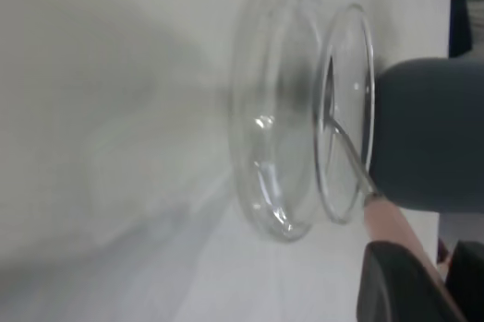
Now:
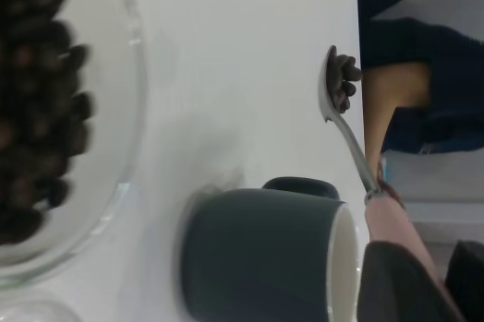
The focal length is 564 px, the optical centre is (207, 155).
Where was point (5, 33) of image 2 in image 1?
out of view
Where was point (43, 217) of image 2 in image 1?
out of view
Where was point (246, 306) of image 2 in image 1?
[449, 141]
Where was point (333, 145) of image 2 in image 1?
hidden
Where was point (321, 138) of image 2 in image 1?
hidden
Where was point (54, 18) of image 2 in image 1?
out of view
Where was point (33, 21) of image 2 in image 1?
out of view
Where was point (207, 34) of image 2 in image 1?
out of view
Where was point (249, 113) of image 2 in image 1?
[407, 29]
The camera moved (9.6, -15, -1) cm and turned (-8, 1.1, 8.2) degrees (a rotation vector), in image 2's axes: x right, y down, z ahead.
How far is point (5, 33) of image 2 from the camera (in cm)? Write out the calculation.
Same point in image 1: out of view, so can't triangulate
Depth by eye ≈ 13.4 cm
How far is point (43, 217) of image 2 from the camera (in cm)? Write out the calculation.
Same point in image 1: out of view, so can't triangulate
Depth by eye ≈ 13.1 cm
